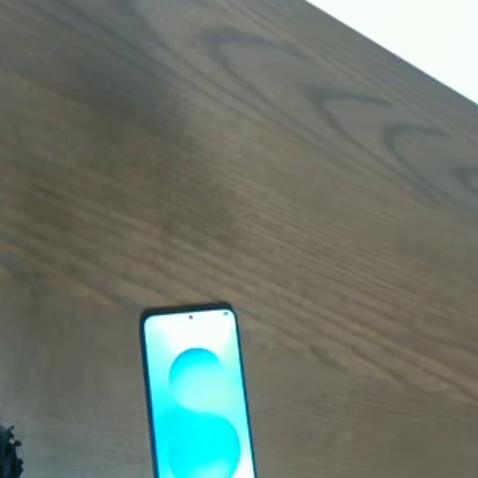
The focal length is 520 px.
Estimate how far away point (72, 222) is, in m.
0.36
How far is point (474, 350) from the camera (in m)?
0.53
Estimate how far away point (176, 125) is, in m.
0.42
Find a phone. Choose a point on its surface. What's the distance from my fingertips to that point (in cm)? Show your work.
Where the fingertips would meet: pixel (249, 451), depth ≈ 9.5 cm
Phone: pixel (195, 382), depth ≈ 37.4 cm
Forward = object depth - fingertip depth = 37.4 - 9.5 = 27.9 cm
Right of the fingertips ≈ -4.2 cm
Down from the fingertips ≈ 4.8 cm
Total distance = √(forward² + right² + down²) = √(27.9² + (-4.2)² + 4.8²) = 28.6 cm
